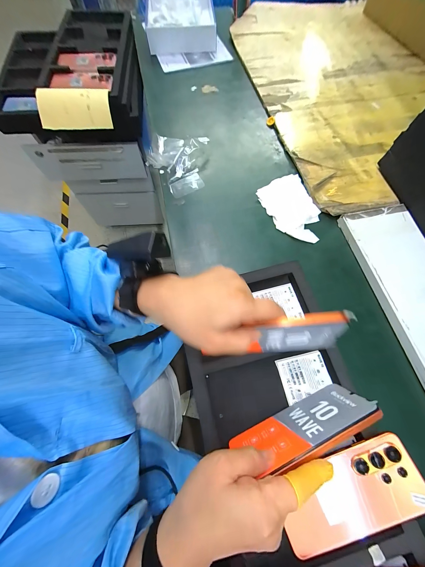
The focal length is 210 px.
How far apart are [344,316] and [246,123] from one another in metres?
0.53

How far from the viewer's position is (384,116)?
530 millimetres

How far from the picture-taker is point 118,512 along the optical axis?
20.6 cm

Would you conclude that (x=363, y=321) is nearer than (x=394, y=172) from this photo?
Yes

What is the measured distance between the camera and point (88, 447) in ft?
0.66

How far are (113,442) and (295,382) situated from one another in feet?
0.81

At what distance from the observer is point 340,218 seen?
1.334 feet

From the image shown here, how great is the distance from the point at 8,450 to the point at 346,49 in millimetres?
1136

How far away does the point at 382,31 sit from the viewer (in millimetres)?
668

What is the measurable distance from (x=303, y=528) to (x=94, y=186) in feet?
3.91

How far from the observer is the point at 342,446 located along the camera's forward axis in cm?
26.2

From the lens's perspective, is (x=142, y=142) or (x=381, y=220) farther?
(x=142, y=142)

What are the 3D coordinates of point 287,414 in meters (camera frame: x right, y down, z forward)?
(0.097, 0.170, 0.267)

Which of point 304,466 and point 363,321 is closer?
point 304,466

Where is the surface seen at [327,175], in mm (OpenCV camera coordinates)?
(248, -232, 444)

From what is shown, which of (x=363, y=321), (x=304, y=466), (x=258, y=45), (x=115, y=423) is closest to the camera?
(x=304, y=466)

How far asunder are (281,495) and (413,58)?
1.15m

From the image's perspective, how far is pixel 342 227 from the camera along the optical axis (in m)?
0.41

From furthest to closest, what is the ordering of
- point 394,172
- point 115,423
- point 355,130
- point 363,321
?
1. point 355,130
2. point 394,172
3. point 363,321
4. point 115,423

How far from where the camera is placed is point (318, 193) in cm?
42.8

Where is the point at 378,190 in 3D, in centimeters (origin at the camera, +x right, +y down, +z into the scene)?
(34.7, -19.4, 43.0)

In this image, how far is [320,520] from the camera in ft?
0.79

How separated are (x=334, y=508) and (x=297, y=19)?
46.88 inches
